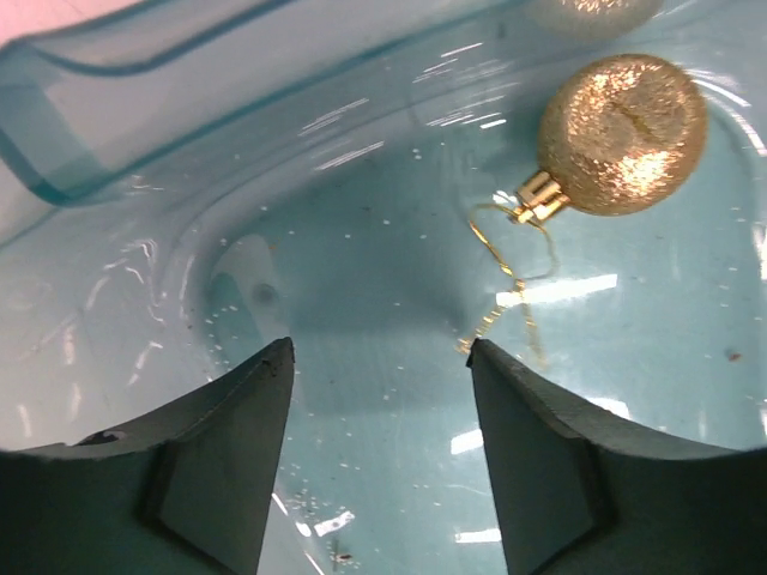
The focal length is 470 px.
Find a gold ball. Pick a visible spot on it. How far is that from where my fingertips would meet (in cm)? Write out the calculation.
Where the fingertips would meet: pixel (381, 349), depth ~ 14.9 cm
Gold ball: pixel (621, 138), depth ~ 10.9 cm
Ahead = object depth - fingertip depth = 10.9 - 14.9 = -4.0 cm
Right of the fingertips ~ 5.7 cm
Down from the fingertips ~ -5.4 cm
Total distance = sqrt(ahead**2 + right**2 + down**2) = sqrt((-4.0)**2 + 5.7**2 + (-5.4)**2) = 8.8 cm
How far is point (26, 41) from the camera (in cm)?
12.2
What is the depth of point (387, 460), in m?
0.18
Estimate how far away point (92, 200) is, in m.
0.14
